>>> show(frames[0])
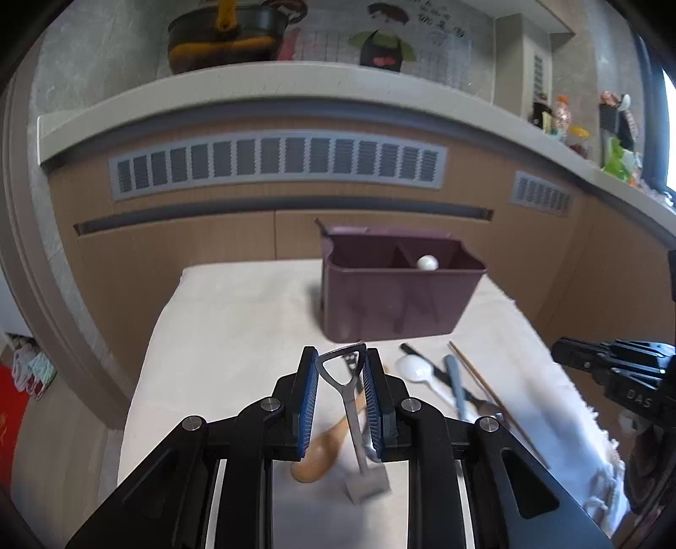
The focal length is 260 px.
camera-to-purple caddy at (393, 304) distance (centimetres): 26.9
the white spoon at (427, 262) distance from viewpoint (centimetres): 25.5
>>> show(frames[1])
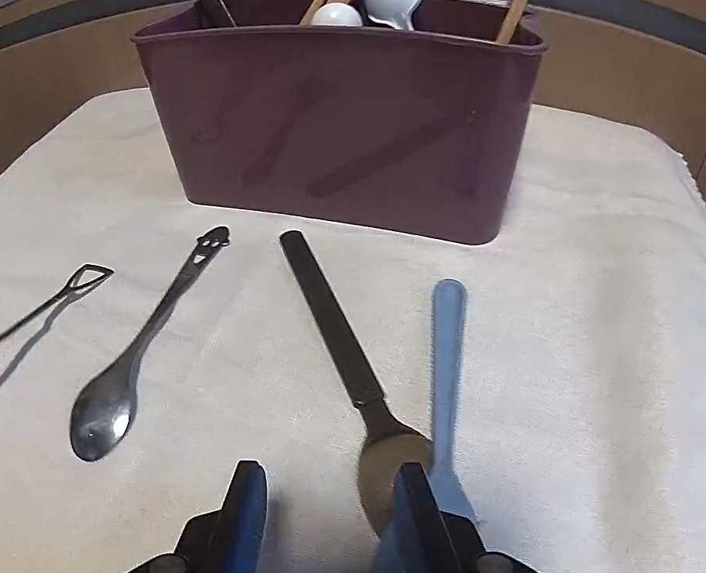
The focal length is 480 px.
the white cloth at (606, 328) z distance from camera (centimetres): 18.9
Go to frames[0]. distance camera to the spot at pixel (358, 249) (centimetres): 30.5
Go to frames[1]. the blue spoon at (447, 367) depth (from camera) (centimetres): 17.9
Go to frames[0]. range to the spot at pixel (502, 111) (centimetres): 32.3
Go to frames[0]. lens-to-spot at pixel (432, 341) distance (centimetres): 31.0
